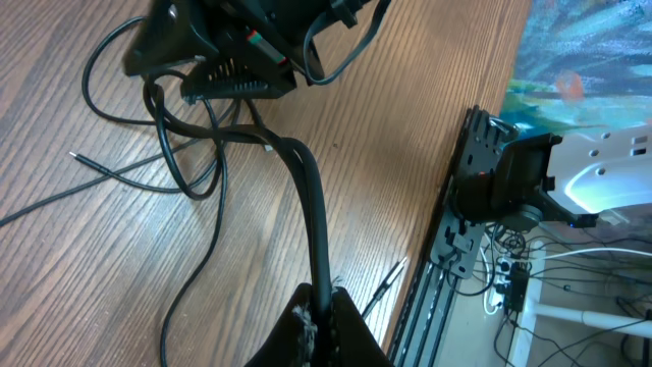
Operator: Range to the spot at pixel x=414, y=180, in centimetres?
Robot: 45.7 centimetres.
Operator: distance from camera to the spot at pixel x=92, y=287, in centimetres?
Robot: 31.2 centimetres.
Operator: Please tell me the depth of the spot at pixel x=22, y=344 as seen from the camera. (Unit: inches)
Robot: 11.4 inches.
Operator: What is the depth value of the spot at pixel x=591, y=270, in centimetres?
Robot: 170.5 centimetres.
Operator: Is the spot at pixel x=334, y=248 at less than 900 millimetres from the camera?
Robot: Yes.
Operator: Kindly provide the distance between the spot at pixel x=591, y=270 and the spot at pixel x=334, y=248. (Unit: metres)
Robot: 1.925 metres.
